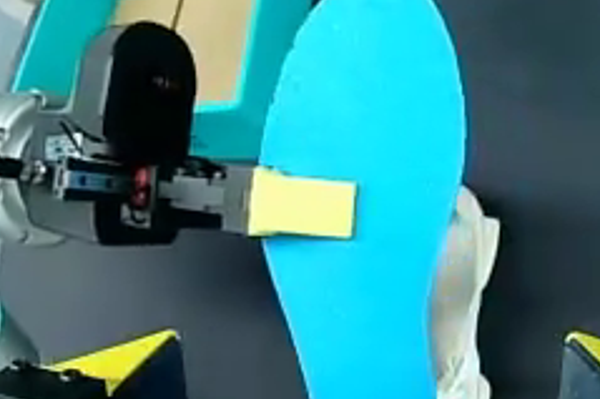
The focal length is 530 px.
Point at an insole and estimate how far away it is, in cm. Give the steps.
Pixel: (367, 111)
Endpoints: (267, 250), (440, 250)
Span in pixels = 440 − 267 = 173 px
Physical span ≈ 7.3 cm
Depth = focal length × physical span / span in pixels = 530 × 7.3 / 173 = 22.4 cm
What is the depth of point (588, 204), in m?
0.512
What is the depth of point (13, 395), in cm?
6.3
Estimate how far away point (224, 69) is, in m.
0.671
